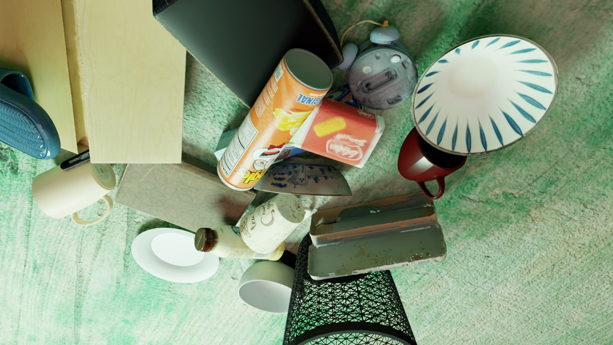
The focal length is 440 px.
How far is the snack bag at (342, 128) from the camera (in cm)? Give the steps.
Opposite edges: (303, 122), (375, 145)
Physical size across the line of sight ≈ 10.2 cm
Size in the image = √((375 - 303)² + (145 - 122)²) = 76 px
Distance = focal length · physical size / size in the image = 440 · 10.2 / 76 = 59.1 cm
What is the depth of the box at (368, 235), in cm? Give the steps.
Opposite edges: (307, 247), (440, 226)
Physical size across the line of sight ≈ 22.2 cm
Size in the image = √((440 - 307)² + (247 - 226)²) = 135 px
Distance = focal length · physical size / size in the image = 440 · 22.2 / 135 = 72.4 cm
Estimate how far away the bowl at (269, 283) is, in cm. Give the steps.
Opposite edges: (238, 287), (292, 287)
Physical size across the line of sight ≈ 10.9 cm
Size in the image = 292 - 238 = 54 px
Distance = focal length · physical size / size in the image = 440 · 10.9 / 54 = 88.8 cm
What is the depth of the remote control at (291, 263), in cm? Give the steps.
Opposite edges: (285, 250), (328, 280)
Physical size across the line of sight ≈ 10.8 cm
Size in the image = √((328 - 285)² + (280 - 250)²) = 52 px
Distance = focal length · physical size / size in the image = 440 · 10.8 / 52 = 91.4 cm
